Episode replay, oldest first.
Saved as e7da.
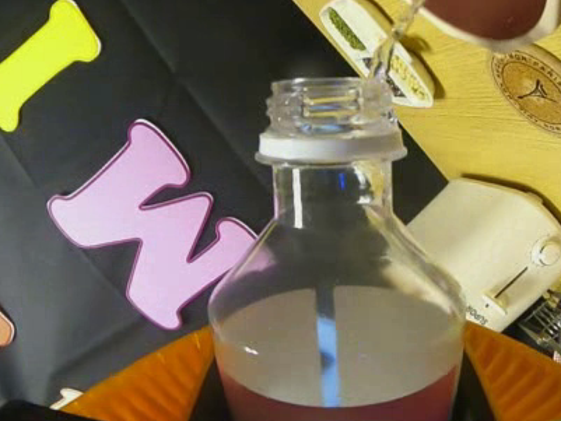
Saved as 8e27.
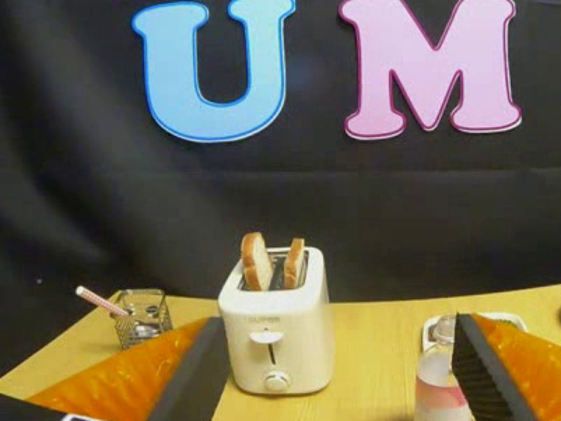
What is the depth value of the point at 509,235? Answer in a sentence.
That's 840 mm.

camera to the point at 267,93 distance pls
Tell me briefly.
Maybe 793 mm.

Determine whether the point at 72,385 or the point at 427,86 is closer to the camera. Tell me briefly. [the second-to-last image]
The point at 427,86.

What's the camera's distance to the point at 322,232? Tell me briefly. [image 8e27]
Somewhere near 857 mm.

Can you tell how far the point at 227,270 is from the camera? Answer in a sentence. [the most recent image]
I'd estimate 888 mm.

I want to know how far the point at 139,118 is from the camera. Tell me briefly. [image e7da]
About 755 mm from the camera.

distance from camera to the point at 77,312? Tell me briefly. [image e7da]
Looks like 842 mm.

